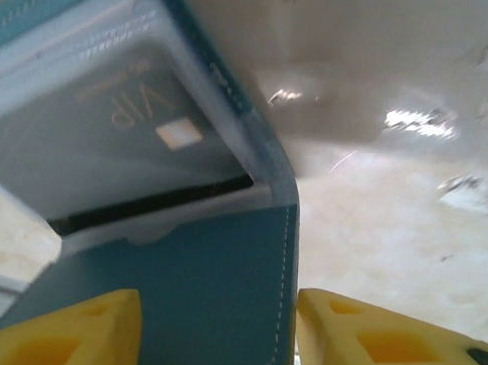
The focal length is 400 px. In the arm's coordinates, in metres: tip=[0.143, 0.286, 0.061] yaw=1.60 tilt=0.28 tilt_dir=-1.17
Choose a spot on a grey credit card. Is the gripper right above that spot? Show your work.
Grey credit card: pixel (118, 137)
Going straight down, the gripper lands at: (243, 229)
Gap right in the image ≈ -0.040 m
Gap up in the image ≈ 0.021 m
Image right, in the arm's axes = (cos(yaw), sin(yaw)) = (cos(1.60), sin(1.60)) = (-0.029, 1.000)
Image up, in the arm's axes = (-sin(yaw), cos(yaw)) = (-1.000, -0.029)
Move = gap right · image right + gap up · image up = -0.040 · (-0.029, 1.000) + 0.021 · (-1.000, -0.029) = (-0.020, -0.041) m
Goal = tip + move = (0.143, 0.286) + (-0.020, -0.041) = (0.123, 0.245) m
Length of the move = √((-0.020)² + (-0.041)²) = 0.046 m
Lined up (within 0.02 m)? 0.046 ≥ 0.02, so no
